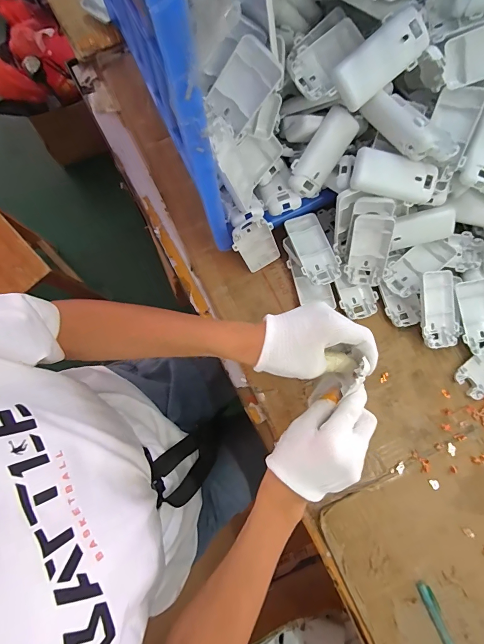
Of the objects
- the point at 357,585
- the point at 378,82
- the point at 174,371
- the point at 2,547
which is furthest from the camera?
the point at 174,371

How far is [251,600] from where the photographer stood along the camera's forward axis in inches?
14.00

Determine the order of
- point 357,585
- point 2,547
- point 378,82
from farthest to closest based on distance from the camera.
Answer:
point 357,585 > point 378,82 > point 2,547

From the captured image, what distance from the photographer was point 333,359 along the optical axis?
36.2cm

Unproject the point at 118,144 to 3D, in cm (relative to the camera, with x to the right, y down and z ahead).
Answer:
(-17.6, -25.4, 50.9)

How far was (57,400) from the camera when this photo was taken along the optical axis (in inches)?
13.41

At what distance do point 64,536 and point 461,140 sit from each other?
525mm

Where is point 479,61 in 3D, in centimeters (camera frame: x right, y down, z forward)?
(24.2, -26.6, 36.3)

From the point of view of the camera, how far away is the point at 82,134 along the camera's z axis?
3.382 ft

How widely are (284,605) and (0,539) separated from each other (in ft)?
1.80

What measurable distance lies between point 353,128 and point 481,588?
1.804 ft

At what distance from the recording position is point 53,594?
9.00 inches

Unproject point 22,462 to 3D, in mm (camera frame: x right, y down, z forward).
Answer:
(-159, 102, 258)

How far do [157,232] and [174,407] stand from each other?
0.840 ft

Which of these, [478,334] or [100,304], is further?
[478,334]

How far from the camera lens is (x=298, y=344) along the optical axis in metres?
0.35

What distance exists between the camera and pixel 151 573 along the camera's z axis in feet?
1.12

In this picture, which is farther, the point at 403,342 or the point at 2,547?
the point at 403,342

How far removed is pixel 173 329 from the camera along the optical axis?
14.72 inches

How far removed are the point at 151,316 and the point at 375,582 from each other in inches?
15.85

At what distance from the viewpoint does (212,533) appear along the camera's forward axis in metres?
0.55

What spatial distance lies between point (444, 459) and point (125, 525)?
375 millimetres
